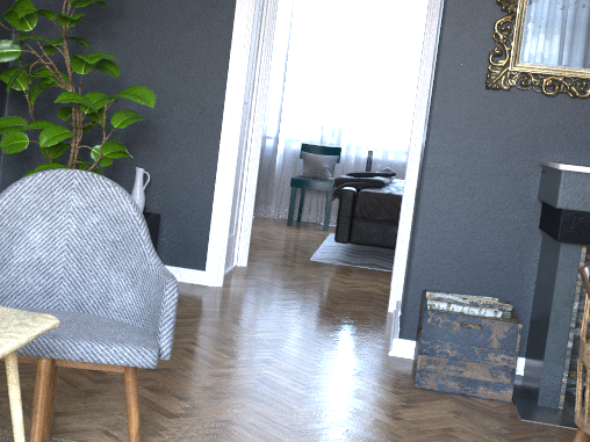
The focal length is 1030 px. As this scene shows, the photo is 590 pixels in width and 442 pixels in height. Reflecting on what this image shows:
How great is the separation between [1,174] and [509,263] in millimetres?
3129

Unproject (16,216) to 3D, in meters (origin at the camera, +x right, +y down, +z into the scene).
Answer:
(-0.79, -0.01, 2.87)

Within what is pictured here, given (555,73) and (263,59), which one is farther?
(263,59)

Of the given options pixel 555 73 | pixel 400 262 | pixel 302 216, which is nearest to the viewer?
pixel 555 73

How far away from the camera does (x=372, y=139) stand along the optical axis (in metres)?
10.9

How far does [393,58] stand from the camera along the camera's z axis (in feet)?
34.0

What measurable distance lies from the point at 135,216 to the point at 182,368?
4.32ft

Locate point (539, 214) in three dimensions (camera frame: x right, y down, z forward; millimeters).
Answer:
(1078, -33, 4734)

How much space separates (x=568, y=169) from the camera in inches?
162

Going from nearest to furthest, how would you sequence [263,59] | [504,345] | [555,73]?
1. [504,345]
2. [555,73]
3. [263,59]

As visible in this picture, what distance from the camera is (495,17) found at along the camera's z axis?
184 inches

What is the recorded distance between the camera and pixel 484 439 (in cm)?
369

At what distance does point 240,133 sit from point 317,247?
7.20 feet

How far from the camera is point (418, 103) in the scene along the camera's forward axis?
19.2 ft

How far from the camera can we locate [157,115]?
6038mm

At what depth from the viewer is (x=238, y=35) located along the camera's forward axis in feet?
19.4

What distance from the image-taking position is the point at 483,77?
471 cm

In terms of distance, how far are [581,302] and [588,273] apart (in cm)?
271

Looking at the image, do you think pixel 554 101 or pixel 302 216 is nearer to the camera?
pixel 554 101

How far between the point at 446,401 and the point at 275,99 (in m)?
6.76

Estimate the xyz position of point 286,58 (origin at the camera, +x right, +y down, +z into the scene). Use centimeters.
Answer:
(-9, -165, 1045)

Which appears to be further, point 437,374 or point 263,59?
point 263,59

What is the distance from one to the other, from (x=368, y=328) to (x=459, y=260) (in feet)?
2.62
